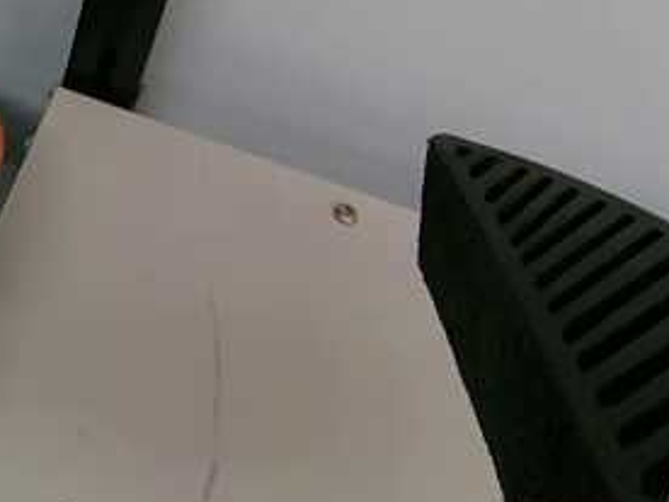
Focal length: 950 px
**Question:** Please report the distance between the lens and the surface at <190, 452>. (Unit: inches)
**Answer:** 17.2 inches.

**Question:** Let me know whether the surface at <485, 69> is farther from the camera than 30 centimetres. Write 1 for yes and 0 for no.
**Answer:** 1

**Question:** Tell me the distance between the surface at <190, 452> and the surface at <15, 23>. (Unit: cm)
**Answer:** 28.7 centimetres.

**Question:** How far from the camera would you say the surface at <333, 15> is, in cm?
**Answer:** 54.2 centimetres.

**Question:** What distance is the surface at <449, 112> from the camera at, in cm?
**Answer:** 58.8 centimetres.

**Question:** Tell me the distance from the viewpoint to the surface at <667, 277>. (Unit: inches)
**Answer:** 3.7 inches.

